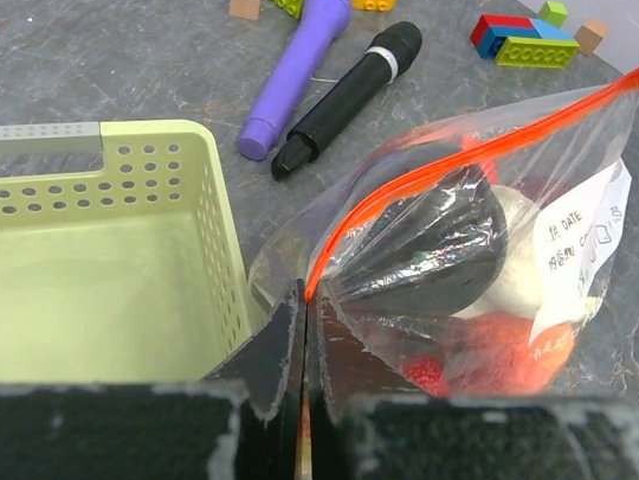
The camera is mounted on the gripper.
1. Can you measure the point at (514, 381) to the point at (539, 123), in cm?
11.0 cm
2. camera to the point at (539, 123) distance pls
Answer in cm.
21.1 cm
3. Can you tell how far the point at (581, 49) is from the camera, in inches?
24.9 in
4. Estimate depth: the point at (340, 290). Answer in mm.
160 mm
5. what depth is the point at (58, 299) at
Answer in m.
0.320 m
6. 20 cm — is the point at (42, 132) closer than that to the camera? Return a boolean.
false
